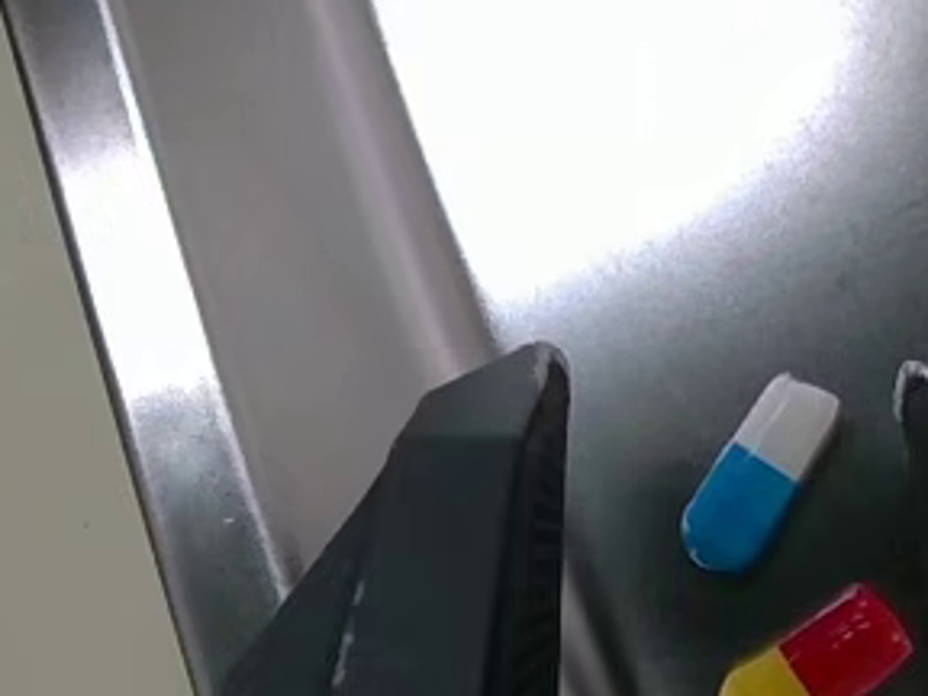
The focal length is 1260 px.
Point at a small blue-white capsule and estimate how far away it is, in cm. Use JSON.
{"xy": [762, 465], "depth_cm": 12.1}
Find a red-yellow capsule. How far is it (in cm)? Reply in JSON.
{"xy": [842, 652], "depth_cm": 11.5}
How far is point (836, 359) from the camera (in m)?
0.123
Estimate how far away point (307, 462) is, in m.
0.112
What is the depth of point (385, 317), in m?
0.125
